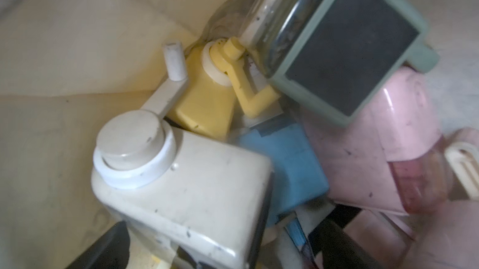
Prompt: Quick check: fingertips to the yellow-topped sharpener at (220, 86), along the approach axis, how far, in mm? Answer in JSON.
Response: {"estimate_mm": 70}

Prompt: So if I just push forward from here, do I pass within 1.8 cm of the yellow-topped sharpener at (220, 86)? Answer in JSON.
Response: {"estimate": false}

